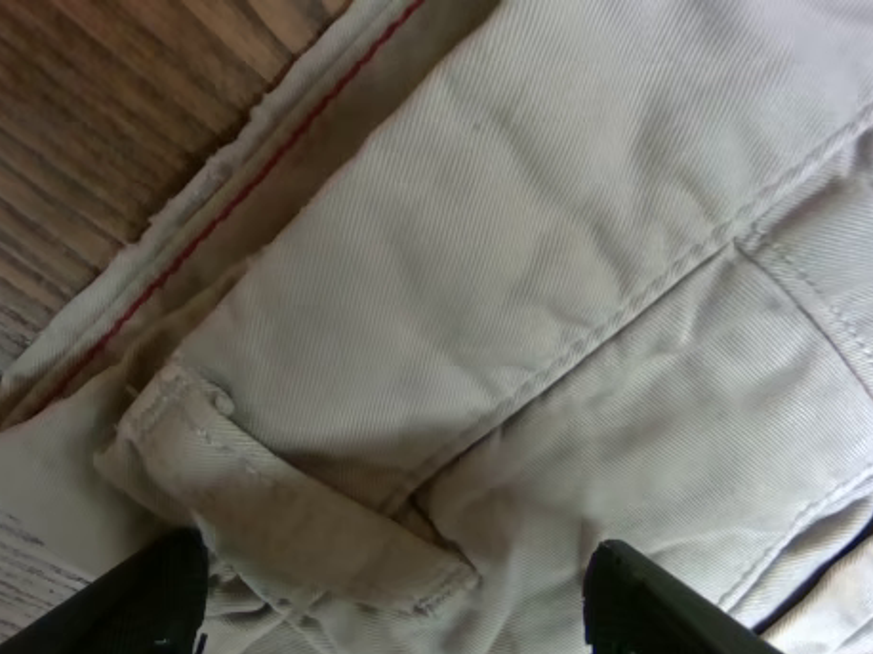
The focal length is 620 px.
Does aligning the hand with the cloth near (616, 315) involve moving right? yes
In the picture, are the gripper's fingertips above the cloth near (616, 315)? no
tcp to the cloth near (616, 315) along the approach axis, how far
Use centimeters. 0.9
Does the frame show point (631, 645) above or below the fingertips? below
